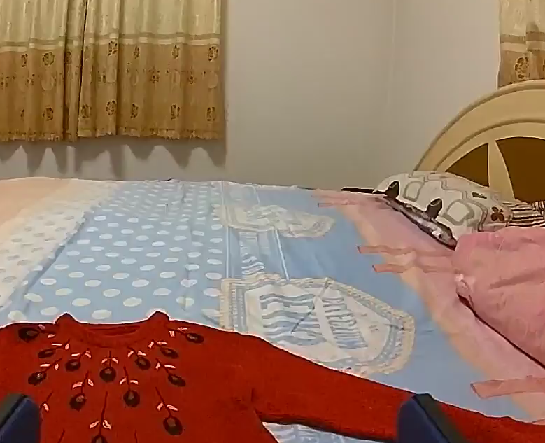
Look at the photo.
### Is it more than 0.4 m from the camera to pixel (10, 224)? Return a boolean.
True

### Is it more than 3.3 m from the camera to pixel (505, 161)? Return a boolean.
False

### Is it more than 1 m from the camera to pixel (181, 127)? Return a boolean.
True

